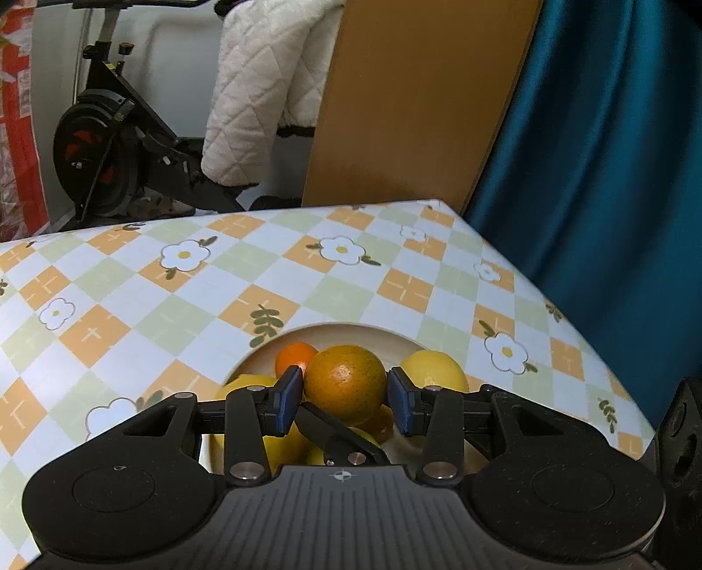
- Straight-line distance, the teal curtain @ (x=606, y=176) to the wooden panel @ (x=417, y=101)? (Unit: meters)
- about 0.341 m
- which of the pale bowl @ (x=351, y=333) and the exercise bike @ (x=110, y=145) does the camera see from farther away
- the exercise bike
- Compare the checked tablecloth @ (x=176, y=298) with the white quilted coat @ (x=263, y=88): which one is closer to the camera?
- the checked tablecloth
- depth of the wooden panel @ (x=417, y=101)
(Unit: meters)
- about 0.479 m
- Work out how far the yellow lemon-like fruit @ (x=432, y=371) is from the camera's viewpoint. (Unit: meters)
- about 0.208 m
- Is the teal curtain @ (x=606, y=176) at less than 0.27 m from the camera?
- no
